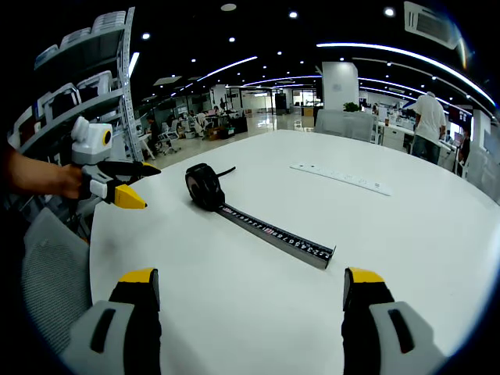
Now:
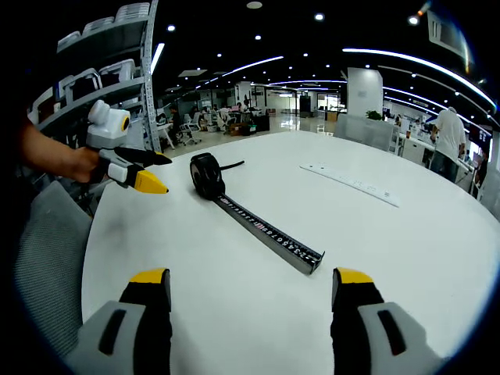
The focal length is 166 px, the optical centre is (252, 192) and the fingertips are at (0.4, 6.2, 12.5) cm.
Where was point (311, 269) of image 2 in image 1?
[326, 264]
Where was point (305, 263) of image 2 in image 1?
[320, 259]
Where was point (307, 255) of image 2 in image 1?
[320, 252]
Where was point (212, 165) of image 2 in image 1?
[210, 175]
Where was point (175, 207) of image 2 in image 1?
[173, 220]
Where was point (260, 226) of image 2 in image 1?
[269, 231]
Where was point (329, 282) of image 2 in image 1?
[341, 280]
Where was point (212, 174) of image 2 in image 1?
[211, 185]
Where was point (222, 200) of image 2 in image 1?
[224, 209]
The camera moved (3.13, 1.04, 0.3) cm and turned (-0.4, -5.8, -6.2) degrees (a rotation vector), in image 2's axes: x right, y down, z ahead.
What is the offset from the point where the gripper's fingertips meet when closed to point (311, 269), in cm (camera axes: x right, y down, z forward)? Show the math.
Match in image 1: (326, 264)
Lens distortion: too large to triangulate
Depth by eye ≈ 16.6 cm
Right of the camera ≈ 6.7 cm
Down from the camera ≈ 8.8 cm
Offset = (right, down, depth) − fingertips = (6.7, 8.8, 16.6) − (0.4, 6.2, 12.5) = (6.3, 2.6, 4.1) cm
Between the fingers? no
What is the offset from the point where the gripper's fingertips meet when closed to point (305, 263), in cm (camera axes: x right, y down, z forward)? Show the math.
Match in image 1: (320, 259)
Lens distortion: too large to triangulate
Depth by eye ≈ 17.0 cm
Right of the camera ≈ 6.0 cm
Down from the camera ≈ 8.1 cm
Offset = (right, down, depth) − fingertips = (6.0, 8.1, 17.0) − (0.4, 6.2, 12.5) = (5.6, 1.9, 4.5) cm
Between the fingers? no
